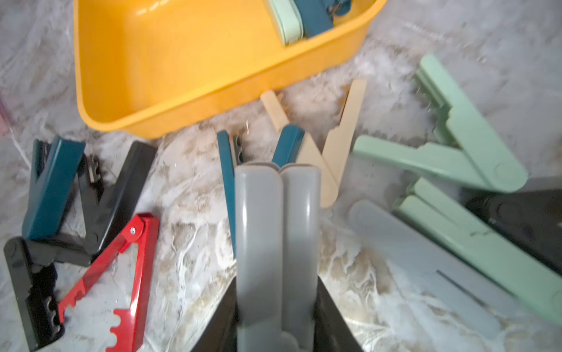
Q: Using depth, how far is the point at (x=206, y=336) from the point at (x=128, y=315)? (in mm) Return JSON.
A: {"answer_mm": 245}
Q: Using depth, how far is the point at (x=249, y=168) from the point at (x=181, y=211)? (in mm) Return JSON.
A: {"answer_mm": 225}
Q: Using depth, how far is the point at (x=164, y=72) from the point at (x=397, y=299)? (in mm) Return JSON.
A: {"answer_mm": 400}
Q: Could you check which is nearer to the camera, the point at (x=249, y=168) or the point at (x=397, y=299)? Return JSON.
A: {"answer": "point at (x=249, y=168)"}
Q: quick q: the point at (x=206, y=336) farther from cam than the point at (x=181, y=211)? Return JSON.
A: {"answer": false}
